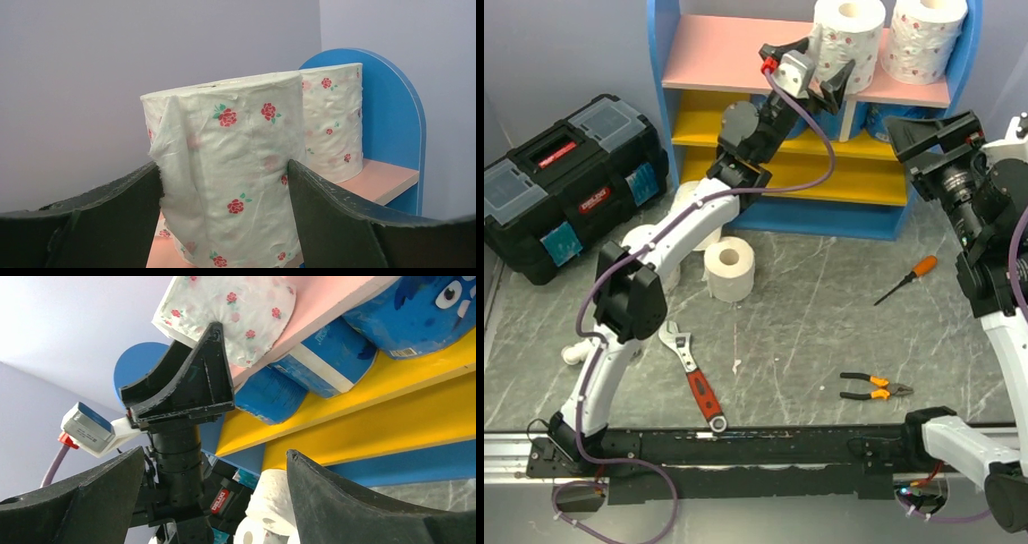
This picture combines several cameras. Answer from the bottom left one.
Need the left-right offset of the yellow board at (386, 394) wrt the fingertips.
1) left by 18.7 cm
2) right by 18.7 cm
2)
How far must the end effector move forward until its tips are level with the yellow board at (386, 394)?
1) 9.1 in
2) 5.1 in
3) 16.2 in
2)
